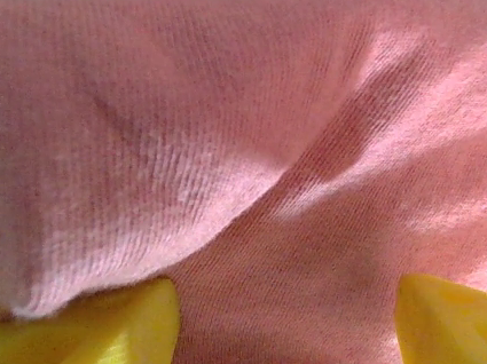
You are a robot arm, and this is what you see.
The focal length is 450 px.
Input: depth of the pink cloth seen at 178,96
(in centimetres) No need to be exact. Digits only.
Output: 7
Input: Which way should I jog the tool to line it up with the pink cloth seen at 178,96, left or right?
Output: left
Input: Vertically, in the tool's frame, how far is it from the tool tip's line to the pink cloth seen at 178,96, in centimetres? No need to be exact. Digits only. Use signs: + is down.
Output: -5
